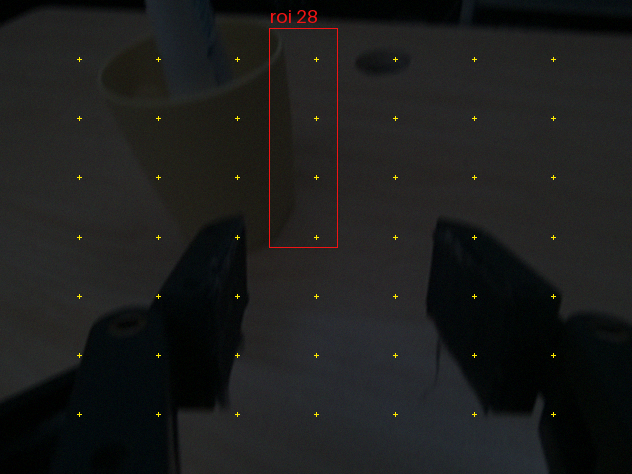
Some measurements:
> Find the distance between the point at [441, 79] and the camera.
The camera is 356 millimeters from the point at [441, 79].
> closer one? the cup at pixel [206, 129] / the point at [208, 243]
The point at [208, 243].
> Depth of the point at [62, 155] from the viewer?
Roughly 335 millimeters.
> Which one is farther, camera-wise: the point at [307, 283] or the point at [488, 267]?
Looks like the point at [307, 283].
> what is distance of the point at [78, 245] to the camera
Its depth is about 262 millimeters.
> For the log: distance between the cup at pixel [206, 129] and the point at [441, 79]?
It comes to 248 millimeters.
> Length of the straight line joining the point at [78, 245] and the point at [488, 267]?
Around 256 millimeters.
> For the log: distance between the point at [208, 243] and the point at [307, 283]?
I get 140 millimeters.
